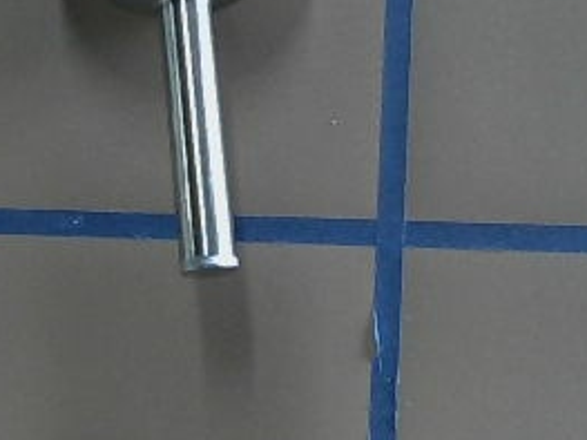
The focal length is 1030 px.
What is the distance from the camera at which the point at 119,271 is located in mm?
388

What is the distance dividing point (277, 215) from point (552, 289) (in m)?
0.104

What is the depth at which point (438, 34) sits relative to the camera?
0.385m

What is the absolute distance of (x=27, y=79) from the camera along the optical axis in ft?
1.304

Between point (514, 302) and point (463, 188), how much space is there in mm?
45

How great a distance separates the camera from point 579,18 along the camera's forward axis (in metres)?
0.381

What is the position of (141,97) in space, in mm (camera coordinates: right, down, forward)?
(-58, -47, 393)

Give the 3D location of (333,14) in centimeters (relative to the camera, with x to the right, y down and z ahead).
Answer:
(1.5, -7.7, 38.9)

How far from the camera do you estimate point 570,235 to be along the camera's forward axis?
37.5cm

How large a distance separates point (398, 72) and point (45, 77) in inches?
5.30

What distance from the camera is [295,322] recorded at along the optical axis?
1.249 ft

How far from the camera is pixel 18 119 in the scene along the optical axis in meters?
0.396

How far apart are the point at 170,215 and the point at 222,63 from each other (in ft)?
0.199

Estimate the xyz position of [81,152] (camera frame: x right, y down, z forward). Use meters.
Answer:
(-0.081, -0.025, 0.393)

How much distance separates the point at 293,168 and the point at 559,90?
10.2 cm

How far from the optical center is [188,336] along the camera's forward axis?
0.384 meters

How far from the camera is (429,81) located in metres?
0.384

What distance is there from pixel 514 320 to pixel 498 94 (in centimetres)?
8.3
